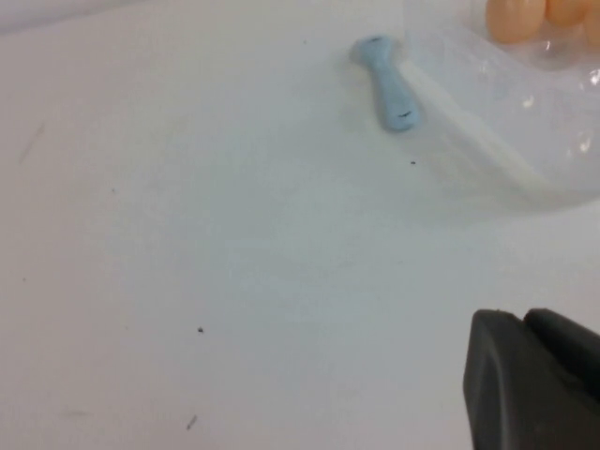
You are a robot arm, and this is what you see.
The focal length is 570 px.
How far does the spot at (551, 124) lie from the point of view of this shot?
About 14.6 in from the camera.
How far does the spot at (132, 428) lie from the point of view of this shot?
About 10.3 in from the camera.
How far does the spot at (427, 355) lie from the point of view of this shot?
About 10.4 in from the camera.
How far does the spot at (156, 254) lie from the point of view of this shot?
About 13.9 in from the camera.
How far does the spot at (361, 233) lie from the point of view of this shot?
About 13.1 in from the camera.
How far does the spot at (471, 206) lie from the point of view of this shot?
About 13.1 in from the camera.
